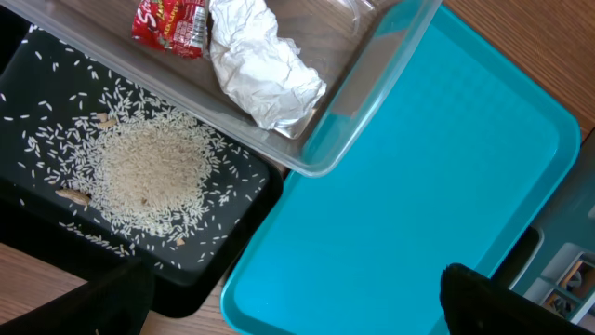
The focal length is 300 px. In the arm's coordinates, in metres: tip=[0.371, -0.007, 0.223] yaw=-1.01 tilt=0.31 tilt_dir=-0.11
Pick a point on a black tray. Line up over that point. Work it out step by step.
Black tray: pixel (33, 82)
Spot straight below the gripper: (256, 155)
Error right in the picture ~ -0.192 m
Error up in the picture ~ 0.070 m
Picture right, in the arm's axes = (cos(yaw), sin(yaw)) = (cos(-1.01), sin(-1.01)) = (0.532, -0.847)
Picture up, in the arm's axes = (-sin(yaw), cos(yaw)) = (0.847, 0.532)
Move = error right * picture right + error up * picture up = -0.192 * (0.532, -0.847) + 0.070 * (0.847, 0.532) = (-0.043, 0.200) m
Target = tip + move = (0.371, -0.007) + (-0.043, 0.200) = (0.328, 0.193) m
Distance to move = sqrt((-0.043)**2 + 0.200**2) = 0.205 m
Already lined up (within 0.02 m)? 0.205 >= 0.02, so no
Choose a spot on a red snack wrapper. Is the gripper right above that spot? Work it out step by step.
Red snack wrapper: pixel (170, 20)
Spot straight below the gripper: (256, 155)
Error right in the picture ~ -0.071 m
Error up in the picture ~ 0.122 m
Picture right, in the arm's axes = (cos(yaw), sin(yaw)) = (cos(-1.01), sin(-1.01)) = (0.532, -0.847)
Picture up, in the arm's axes = (-sin(yaw), cos(yaw)) = (0.847, 0.532)
Move = error right * picture right + error up * picture up = -0.071 * (0.532, -0.847) + 0.122 * (0.847, 0.532) = (0.066, 0.125) m
Target = tip + move = (0.371, -0.007) + (0.066, 0.125) = (0.437, 0.118) m
Distance to move = sqrt(0.066**2 + 0.125**2) = 0.141 m
Lined up (within 0.02 m)? 0.141 >= 0.02, so no
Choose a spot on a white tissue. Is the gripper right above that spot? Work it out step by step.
White tissue: pixel (267, 80)
Spot straight below the gripper: (256, 155)
Error right in the picture ~ 0.008 m
Error up in the picture ~ 0.072 m
Picture right, in the arm's axes = (cos(yaw), sin(yaw)) = (cos(-1.01), sin(-1.01)) = (0.532, -0.847)
Picture up, in the arm's axes = (-sin(yaw), cos(yaw)) = (0.847, 0.532)
Move = error right * picture right + error up * picture up = 0.008 * (0.532, -0.847) + 0.072 * (0.847, 0.532) = (0.065, 0.032) m
Target = tip + move = (0.371, -0.007) + (0.065, 0.032) = (0.436, 0.025) m
Distance to move = sqrt(0.065**2 + 0.032**2) = 0.072 m
Lined up (within 0.02 m)? 0.072 >= 0.02, so no
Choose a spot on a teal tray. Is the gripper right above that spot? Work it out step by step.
Teal tray: pixel (432, 195)
Spot straight below the gripper: (256, 155)
Error right in the picture ~ 0.210 m
Error up in the picture ~ -0.055 m
Picture right, in the arm's axes = (cos(yaw), sin(yaw)) = (cos(-1.01), sin(-1.01)) = (0.532, -0.847)
Picture up, in the arm's axes = (-sin(yaw), cos(yaw)) = (0.847, 0.532)
Move = error right * picture right + error up * picture up = 0.210 * (0.532, -0.847) + (-0.055) * (0.847, 0.532) = (0.065, -0.207) m
Target = tip + move = (0.371, -0.007) + (0.065, -0.207) = (0.436, -0.214) m
Distance to move = sqrt(0.065**2 + (-0.207)**2) = 0.217 m
Lined up (within 0.02 m)? 0.217 >= 0.02, so no
